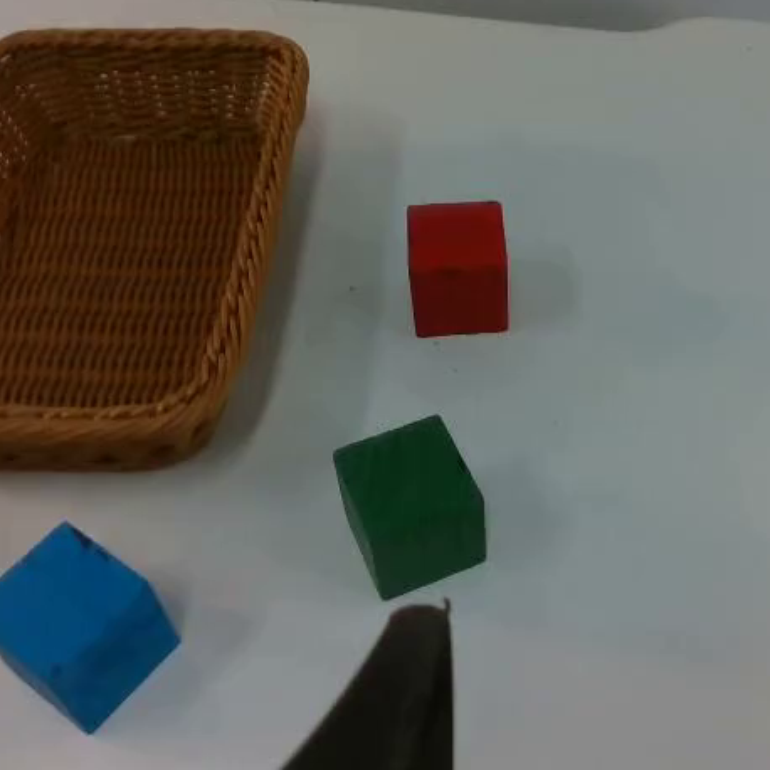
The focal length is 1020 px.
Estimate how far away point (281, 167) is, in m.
0.53
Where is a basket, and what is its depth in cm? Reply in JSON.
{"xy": [244, 298], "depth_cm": 46.4}
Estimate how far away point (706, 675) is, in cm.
41.3
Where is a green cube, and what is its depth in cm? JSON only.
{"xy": [409, 505], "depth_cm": 40.9}
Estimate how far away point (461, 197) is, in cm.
60.7
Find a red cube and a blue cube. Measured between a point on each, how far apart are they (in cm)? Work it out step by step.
Red cube: pixel (456, 268), depth ≈ 49.7 cm
Blue cube: pixel (73, 622), depth ≈ 38.0 cm
Offset across the image ≈ 19.9 cm
Depth offset = 49.7 − 38.0 = 11.7 cm
Total distance = √(offset across the image² + depth offset²) = √(19.9² + 11.7²) = 23.1 cm
